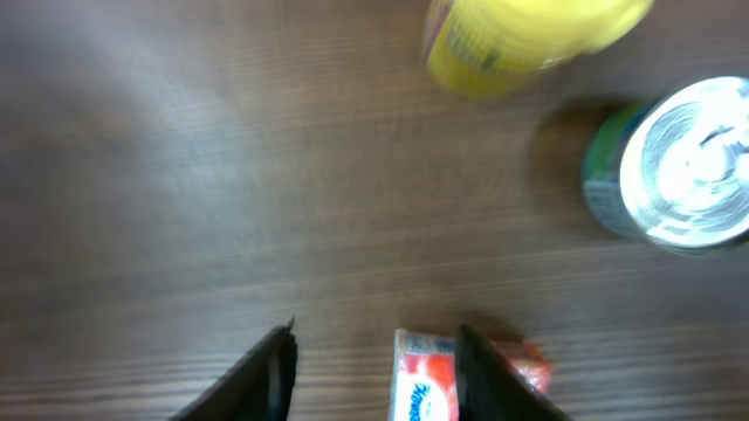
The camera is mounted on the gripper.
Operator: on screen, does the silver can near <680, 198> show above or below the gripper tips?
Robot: above
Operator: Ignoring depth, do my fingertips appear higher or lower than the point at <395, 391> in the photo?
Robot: higher
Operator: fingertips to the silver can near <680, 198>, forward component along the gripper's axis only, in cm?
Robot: 7.7 cm
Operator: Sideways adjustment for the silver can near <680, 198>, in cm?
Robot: right: 13.1 cm
